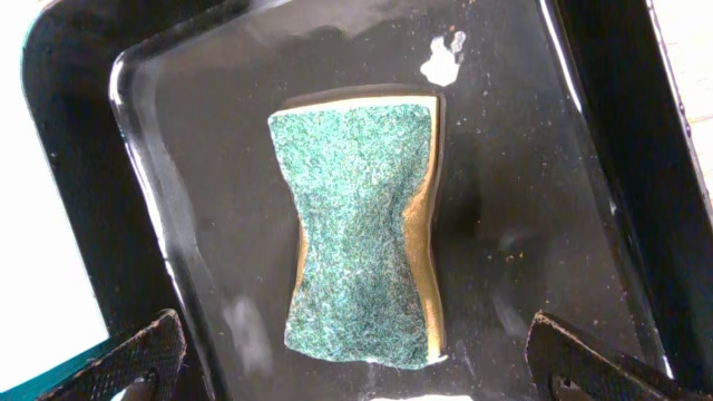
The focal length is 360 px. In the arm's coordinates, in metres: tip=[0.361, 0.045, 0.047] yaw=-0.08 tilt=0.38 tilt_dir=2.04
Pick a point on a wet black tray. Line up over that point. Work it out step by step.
Wet black tray: at (535, 167)
Spot straight below the gripper: (380, 271)
Gap right in the image ≈ 0.056 m
Gap up in the image ≈ 0.043 m
Image right, in the arm's axes = (cos(yaw), sin(yaw)) = (cos(-0.08), sin(-0.08)) = (0.997, -0.080)
Image up, in the arm's axes = (-sin(yaw), cos(yaw)) = (0.080, 0.997)
Move = gap right × image right + gap up × image up = 0.056 × (0.997, -0.080) + 0.043 × (0.080, 0.997) = (0.059, 0.038) m
Goal = tip + move = (0.361, 0.045) + (0.059, 0.038) = (0.420, 0.083) m
Distance to move = √(0.059² + 0.038²) = 0.070 m
Lined up already (within 0.02 m)? 0.070 ≥ 0.02, so no
